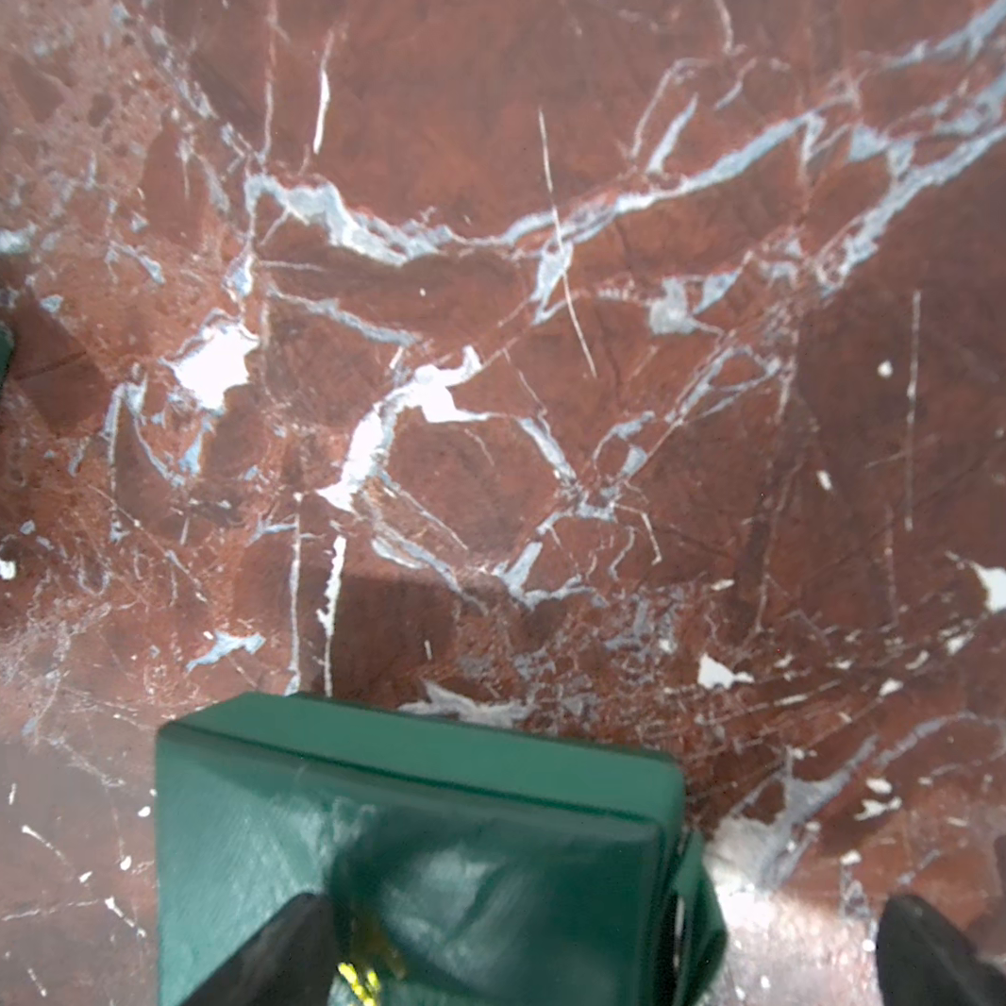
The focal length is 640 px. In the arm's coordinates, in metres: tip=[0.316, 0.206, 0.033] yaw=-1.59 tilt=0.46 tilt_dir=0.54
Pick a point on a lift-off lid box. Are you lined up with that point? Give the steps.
Lift-off lid box: at (423, 871)
Going straight down, the gripper lands at: (602, 921)
Gap right in the picture ≈ -0.024 m
Gap up in the picture ≈ 0.009 m
Picture right, in the arm's axes = (cos(yaw), sin(yaw)) = (cos(-1.59), sin(-1.59)) = (-0.019, -1.000)
Picture up, in the arm's axes = (-sin(yaw), cos(yaw)) = (1.000, -0.019)
Move = gap right * picture right + gap up * picture up = -0.024 * (-0.019, -1.000) + 0.009 * (1.000, -0.019) = (0.009, 0.024) m
Goal = tip + move = (0.316, 0.206) + (0.009, 0.024) = (0.325, 0.230) m
Length of the move = sqrt(0.009^2 + 0.024^2) = 0.026 m
Lined up (within 0.02 m)? 0.026 >= 0.02, so no
